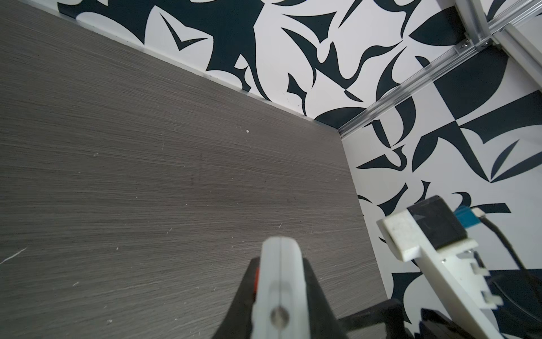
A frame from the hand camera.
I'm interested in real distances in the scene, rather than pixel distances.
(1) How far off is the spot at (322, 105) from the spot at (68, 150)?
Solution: 59.2 cm
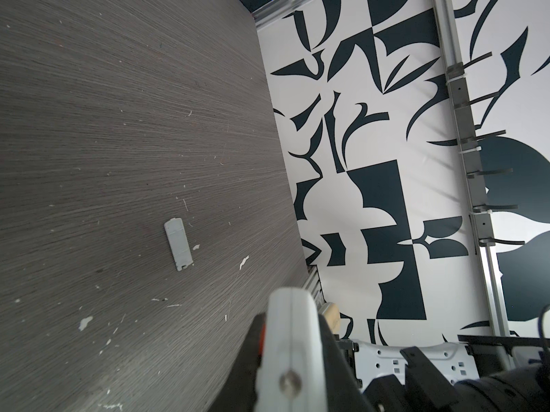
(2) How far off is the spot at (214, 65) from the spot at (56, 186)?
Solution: 33.4 cm
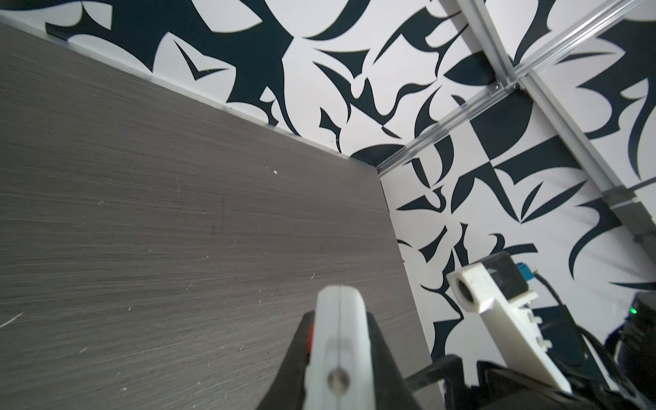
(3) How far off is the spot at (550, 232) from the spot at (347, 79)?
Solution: 53.9 cm
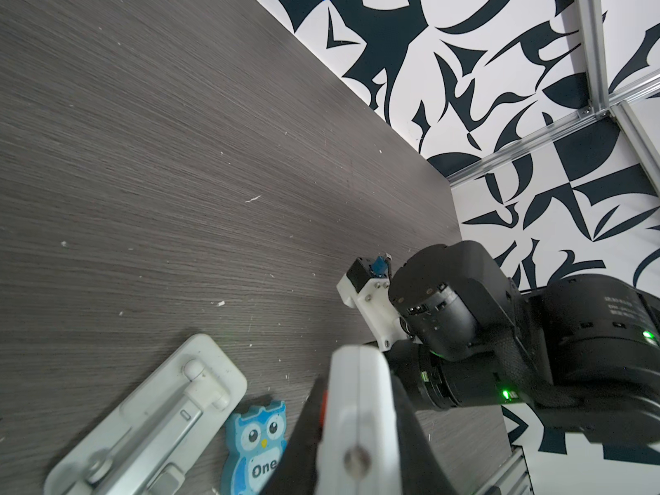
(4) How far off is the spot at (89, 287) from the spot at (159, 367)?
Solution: 7.2 cm
